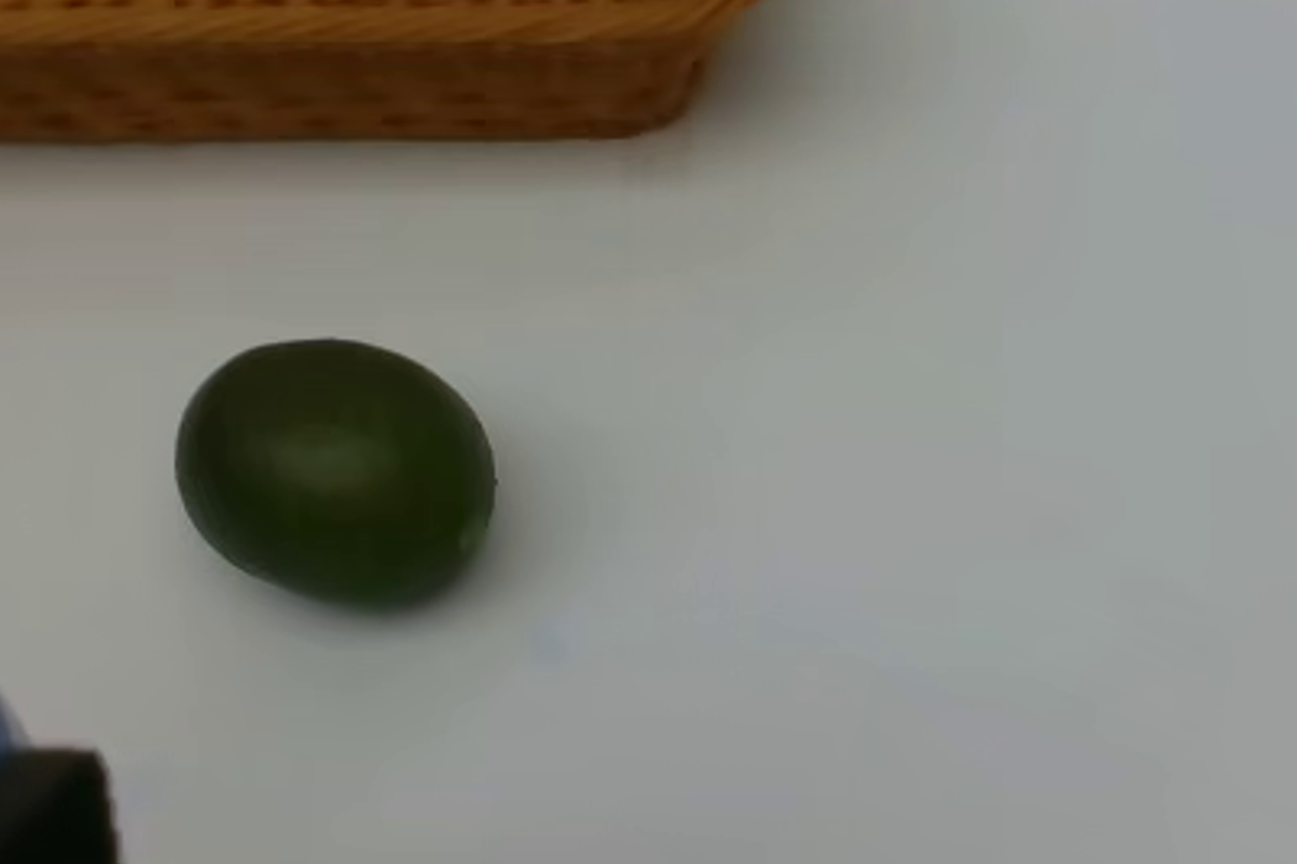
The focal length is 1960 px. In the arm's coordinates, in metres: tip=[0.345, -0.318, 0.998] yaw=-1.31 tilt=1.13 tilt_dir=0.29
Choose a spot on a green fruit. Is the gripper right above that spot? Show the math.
Green fruit: pixel (331, 464)
Going straight down, the gripper lands: below the picture
Gap right in the picture ≈ -0.104 m
Gap up in the picture ≈ 0.207 m
Picture right, in the arm's axes = (cos(yaw), sin(yaw)) = (cos(-1.31), sin(-1.31)) = (0.258, -0.966)
Picture up, in the arm's axes = (-sin(yaw), cos(yaw)) = (0.966, 0.258)
Move = gap right × picture right + gap up × picture up = -0.104 × (0.258, -0.966) + 0.207 × (0.966, 0.258) = (0.173, 0.154) m
New position = tip + move = (0.345, -0.318) + (0.173, 0.154) = (0.518, -0.164) m
Length of the move = √(0.173² + 0.154²) = 0.232 m
Lined up (within 0.02 m)? 0.232 ≥ 0.02, so no
